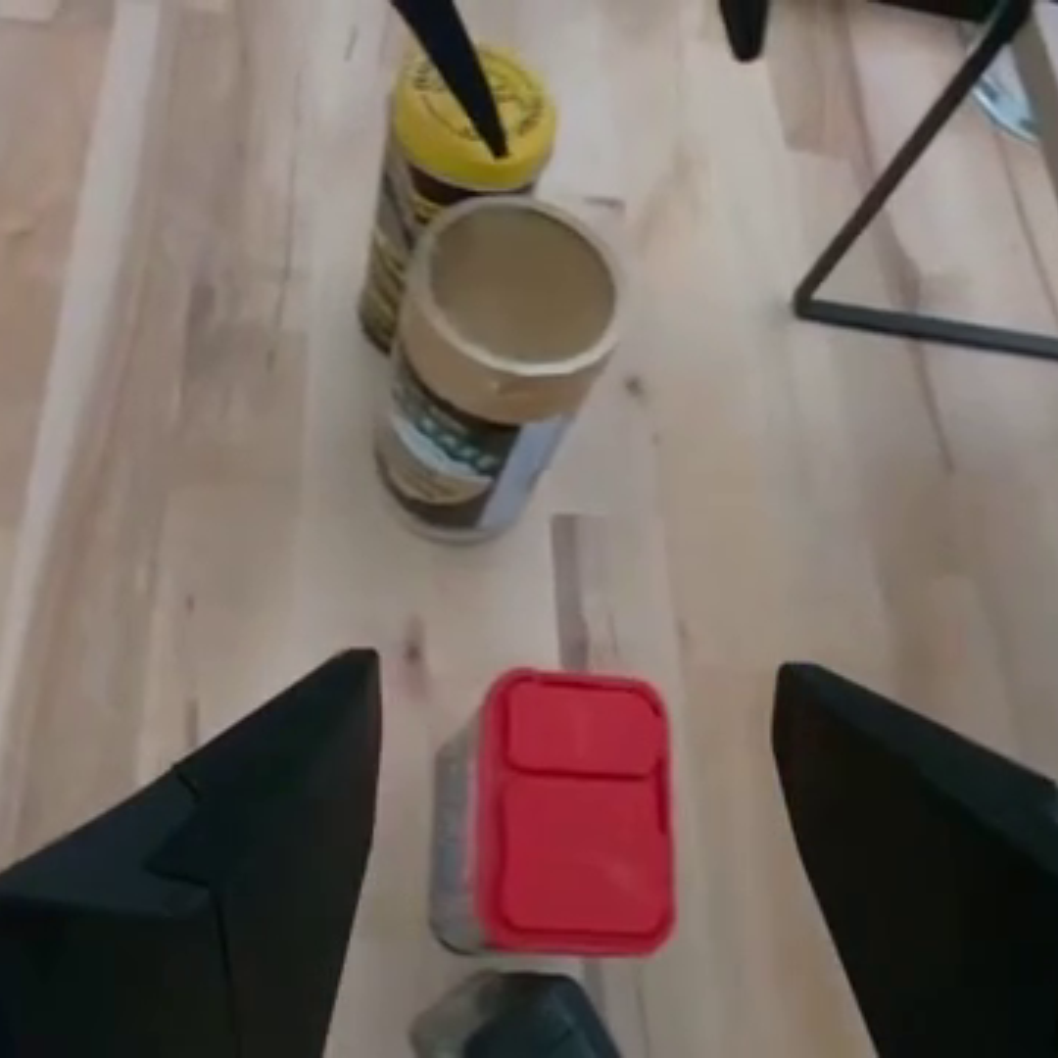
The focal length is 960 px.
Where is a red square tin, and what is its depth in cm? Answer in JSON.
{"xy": [577, 809], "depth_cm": 22.7}
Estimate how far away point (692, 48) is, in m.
0.476
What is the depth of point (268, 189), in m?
0.382
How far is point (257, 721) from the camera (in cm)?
8.5
